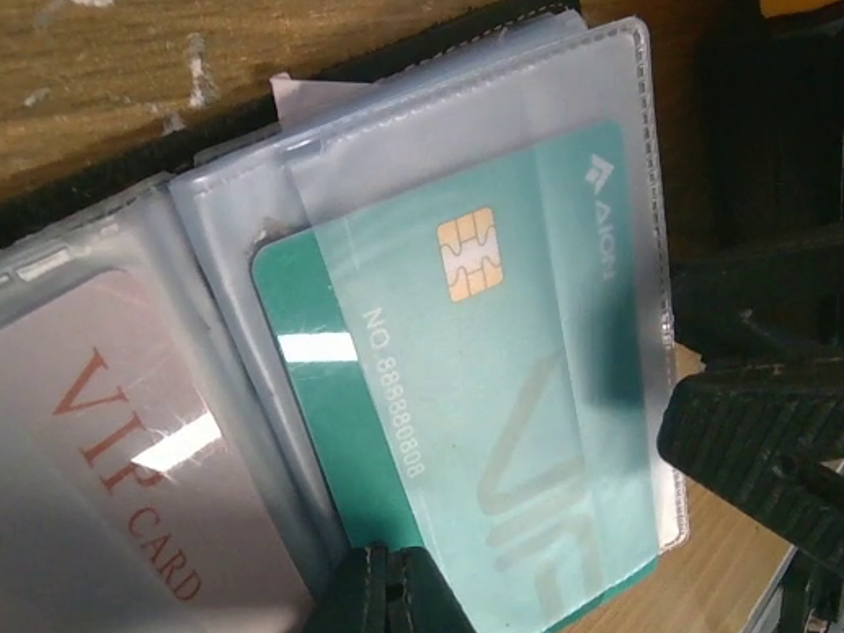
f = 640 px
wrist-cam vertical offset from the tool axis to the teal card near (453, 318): up: 1.6 inches
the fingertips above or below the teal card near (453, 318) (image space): below
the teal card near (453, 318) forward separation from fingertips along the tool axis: 0.3 inches
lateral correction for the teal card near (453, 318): right: 0.3 inches
